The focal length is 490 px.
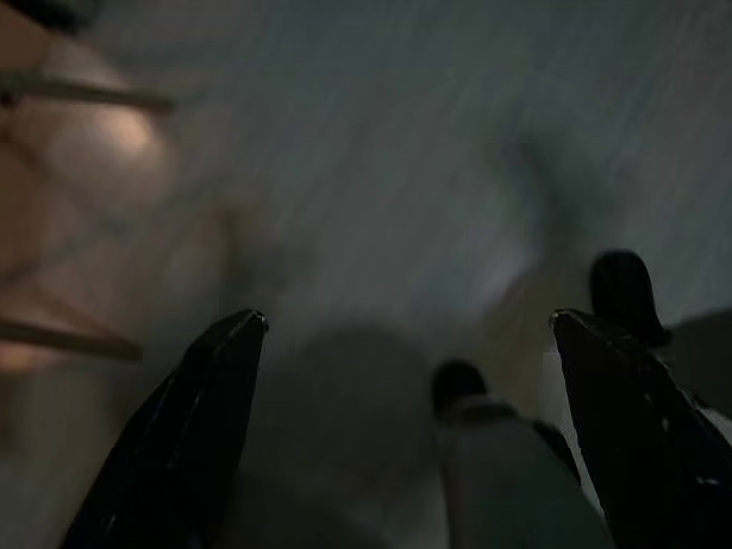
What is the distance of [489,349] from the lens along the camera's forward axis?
0.63 metres

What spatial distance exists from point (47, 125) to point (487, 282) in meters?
0.73

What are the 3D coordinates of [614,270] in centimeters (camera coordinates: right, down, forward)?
(31.6, -0.5, 60.7)

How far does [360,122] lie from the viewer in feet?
2.11

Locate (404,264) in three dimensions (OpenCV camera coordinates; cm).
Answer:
(5.1, -1.3, 64.4)

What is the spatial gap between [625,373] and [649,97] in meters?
0.65

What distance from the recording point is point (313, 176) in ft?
2.15

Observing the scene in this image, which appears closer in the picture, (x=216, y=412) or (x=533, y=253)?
(x=216, y=412)

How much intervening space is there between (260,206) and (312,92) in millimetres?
170

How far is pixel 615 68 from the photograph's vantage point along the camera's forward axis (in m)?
0.60

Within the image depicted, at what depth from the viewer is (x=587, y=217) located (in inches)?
24.16

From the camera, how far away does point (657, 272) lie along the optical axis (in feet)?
1.99

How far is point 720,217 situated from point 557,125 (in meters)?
0.23

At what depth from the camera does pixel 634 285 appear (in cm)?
59.5

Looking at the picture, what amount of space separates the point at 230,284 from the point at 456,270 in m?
0.31

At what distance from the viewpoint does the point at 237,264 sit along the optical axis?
0.68 meters

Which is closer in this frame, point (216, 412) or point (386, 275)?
point (216, 412)

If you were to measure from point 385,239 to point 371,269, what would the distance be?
1.70 inches

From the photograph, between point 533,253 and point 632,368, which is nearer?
point 632,368

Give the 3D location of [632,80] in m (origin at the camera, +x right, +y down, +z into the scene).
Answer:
(0.337, -0.245, 0.601)

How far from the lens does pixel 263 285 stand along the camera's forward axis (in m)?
0.67
